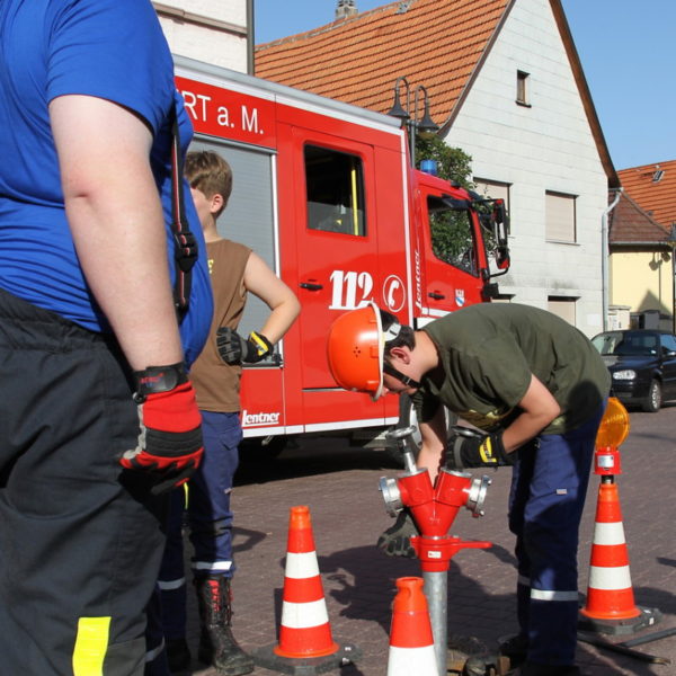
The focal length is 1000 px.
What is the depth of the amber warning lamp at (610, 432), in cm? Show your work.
Opposite edges: (619, 400), (603, 476)
True size ~ 35.5 cm
Size in pixels = sqrt((619 - 603)**2 + (476 - 400)**2) = 78 px
Distance = focal length * true size / size in pixels = 1000 * 35.5 / 78 = 455.1 cm
